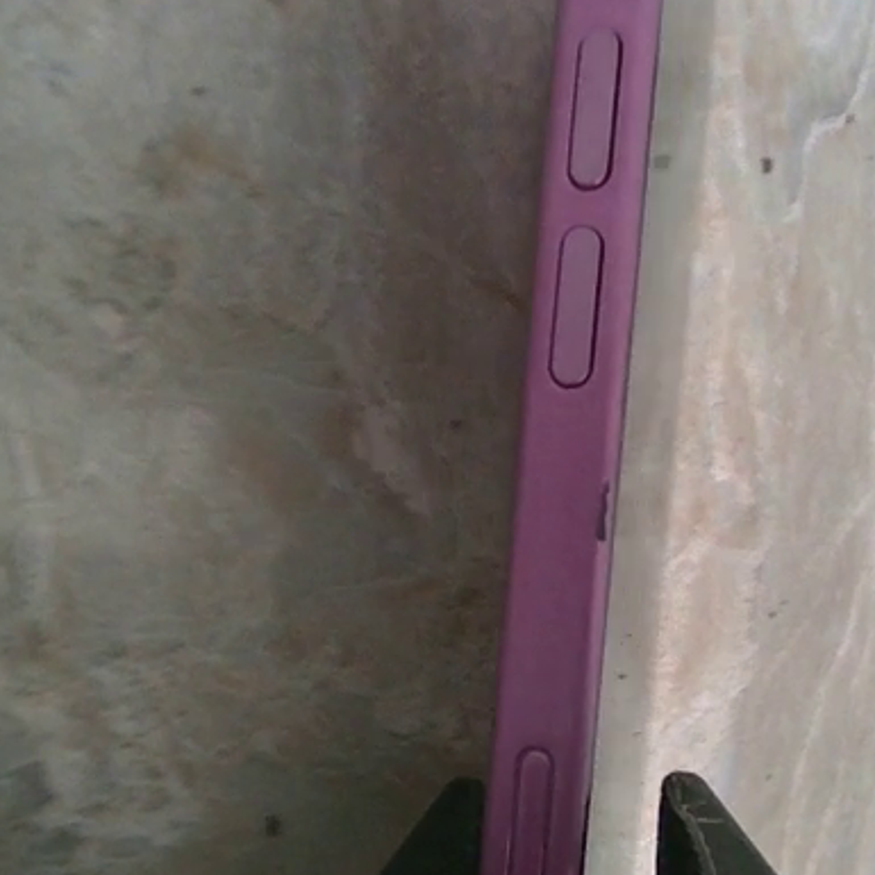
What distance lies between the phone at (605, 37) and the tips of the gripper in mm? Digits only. 78
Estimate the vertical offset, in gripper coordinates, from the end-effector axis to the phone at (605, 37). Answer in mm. 75 up
